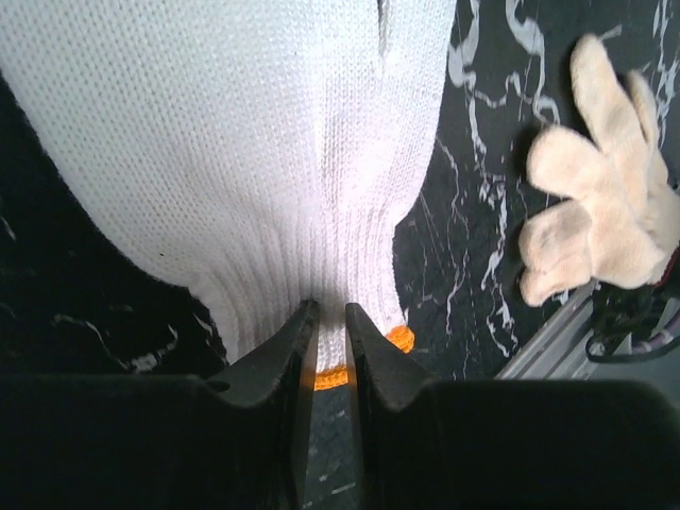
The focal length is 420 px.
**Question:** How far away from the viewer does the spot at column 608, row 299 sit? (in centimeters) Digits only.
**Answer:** 30.2

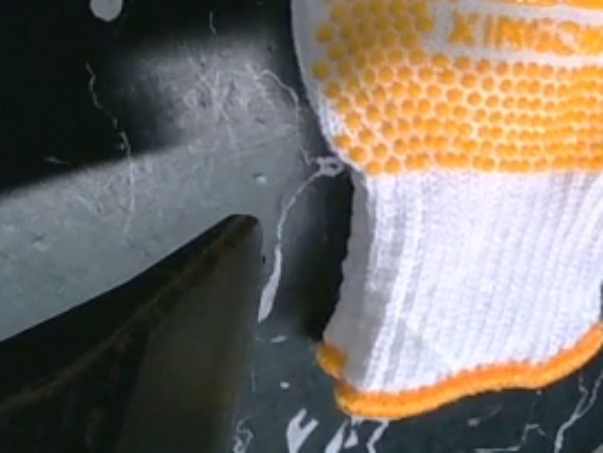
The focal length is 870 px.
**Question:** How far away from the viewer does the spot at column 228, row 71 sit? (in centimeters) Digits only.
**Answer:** 16.5

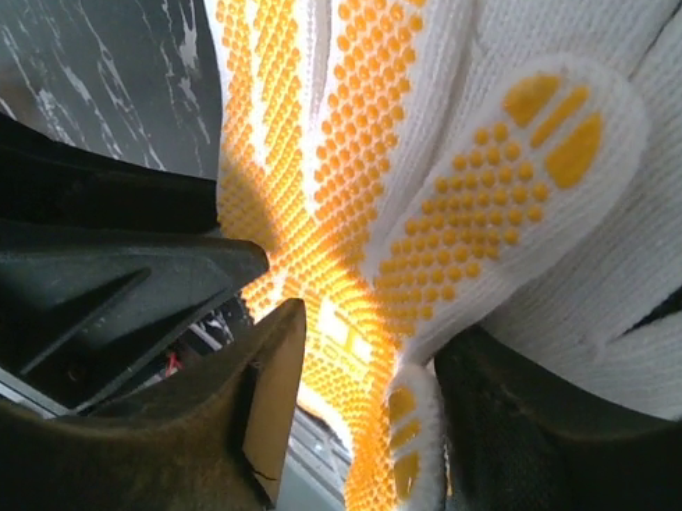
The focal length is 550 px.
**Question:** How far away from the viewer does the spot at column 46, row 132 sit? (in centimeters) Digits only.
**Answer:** 40.8

